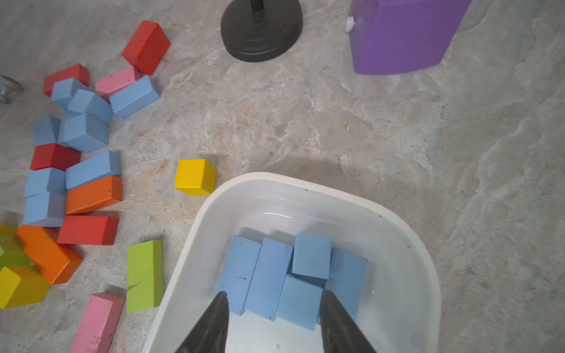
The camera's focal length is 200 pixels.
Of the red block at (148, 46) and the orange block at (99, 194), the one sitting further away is the red block.
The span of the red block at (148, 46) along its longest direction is 6.5 cm.
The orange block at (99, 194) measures 3.2 cm across.
